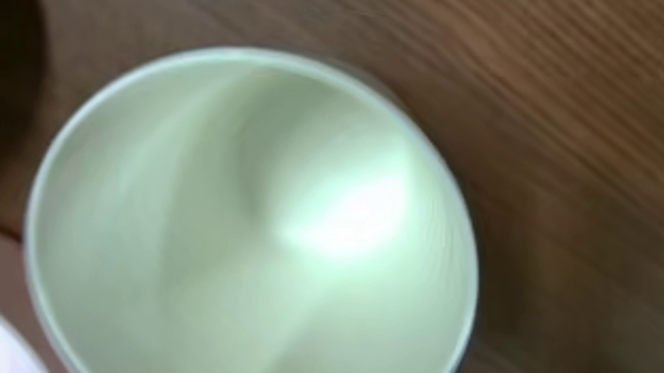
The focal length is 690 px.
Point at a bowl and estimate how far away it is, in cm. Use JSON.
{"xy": [252, 250], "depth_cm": 19.7}
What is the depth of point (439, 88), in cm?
19.1
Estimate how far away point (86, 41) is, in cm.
19.4
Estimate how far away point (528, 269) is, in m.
0.205
